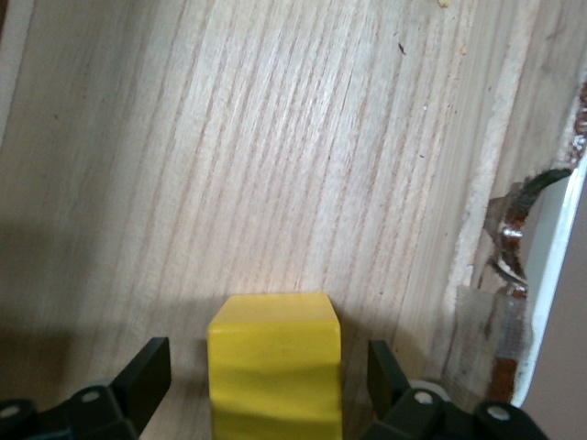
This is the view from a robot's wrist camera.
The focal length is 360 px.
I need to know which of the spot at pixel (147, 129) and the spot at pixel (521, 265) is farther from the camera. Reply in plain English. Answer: The spot at pixel (147, 129) is further.
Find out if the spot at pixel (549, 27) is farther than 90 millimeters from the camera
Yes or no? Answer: yes
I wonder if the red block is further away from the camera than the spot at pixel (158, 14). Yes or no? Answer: No red block in view, so I can't say.
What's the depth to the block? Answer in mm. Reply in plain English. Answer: Around 137 millimeters.
